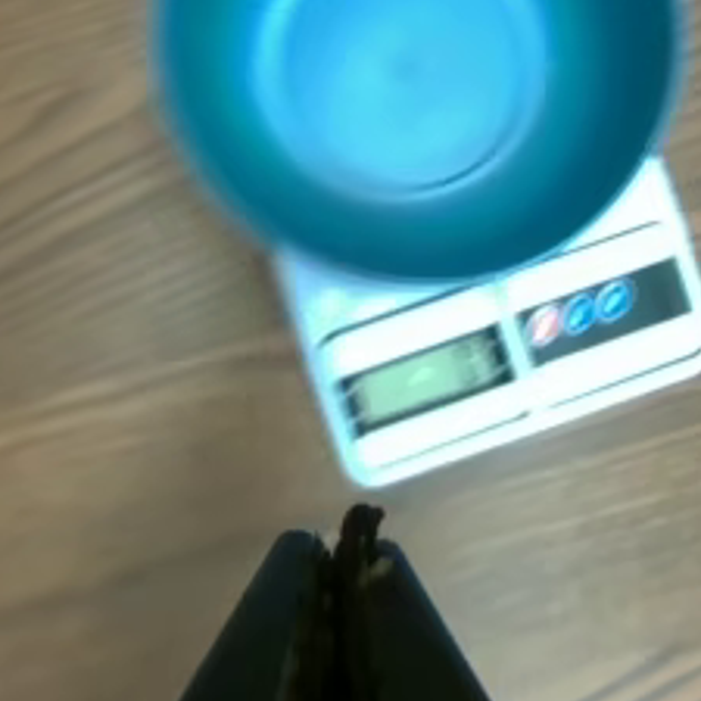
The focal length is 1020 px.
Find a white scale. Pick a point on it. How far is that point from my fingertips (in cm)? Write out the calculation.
Where the fingertips would meet: pixel (338, 584), depth ≈ 9.5 cm
White scale: pixel (453, 369), depth ≈ 39.0 cm
Forward = object depth − fingertip depth = 39.0 − 9.5 = 29.5 cm
Right of the fingertips ≈ 4.1 cm
Down from the fingertips ≈ 2.1 cm
Distance = √(forward² + right² + down²) = √(29.5² + 4.1² + 2.1²) = 29.9 cm
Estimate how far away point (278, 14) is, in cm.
37.7
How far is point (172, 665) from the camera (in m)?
0.396
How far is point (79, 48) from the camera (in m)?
0.418
